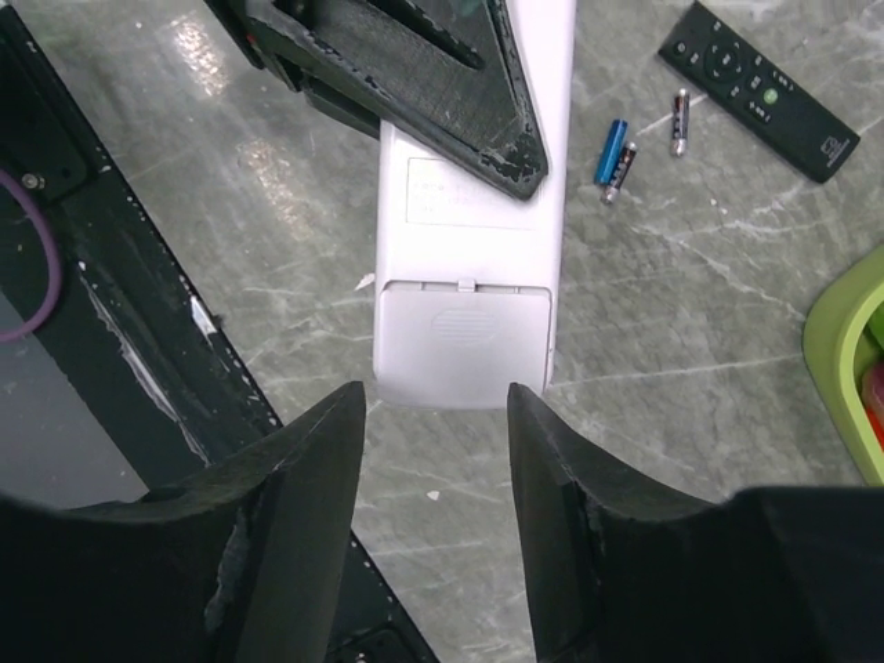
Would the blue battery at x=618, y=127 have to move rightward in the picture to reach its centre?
no
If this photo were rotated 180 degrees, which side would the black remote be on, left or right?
left
